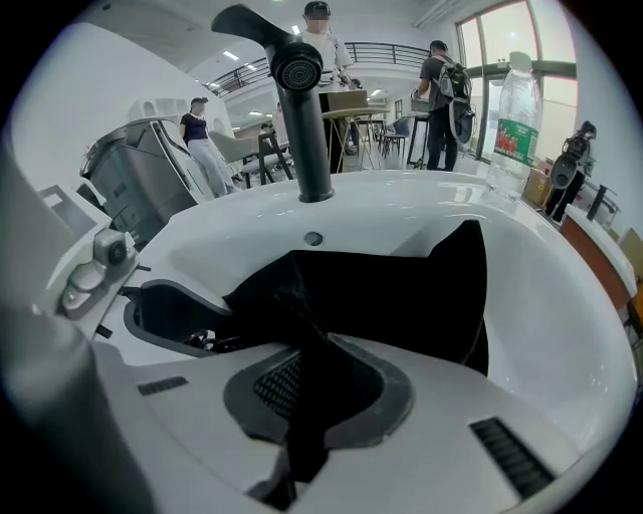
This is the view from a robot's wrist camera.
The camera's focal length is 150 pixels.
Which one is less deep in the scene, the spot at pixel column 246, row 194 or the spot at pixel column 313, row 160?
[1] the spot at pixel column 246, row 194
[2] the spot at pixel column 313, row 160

2

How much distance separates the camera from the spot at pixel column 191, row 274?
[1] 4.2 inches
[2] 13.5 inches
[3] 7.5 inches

3

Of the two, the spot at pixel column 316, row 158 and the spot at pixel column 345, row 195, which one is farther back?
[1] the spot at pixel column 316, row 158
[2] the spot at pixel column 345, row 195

2

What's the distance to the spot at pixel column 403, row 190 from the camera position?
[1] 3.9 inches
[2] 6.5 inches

2

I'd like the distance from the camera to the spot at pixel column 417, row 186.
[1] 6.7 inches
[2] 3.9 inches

1

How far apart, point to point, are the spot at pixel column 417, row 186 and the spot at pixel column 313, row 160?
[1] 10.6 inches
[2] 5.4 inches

2

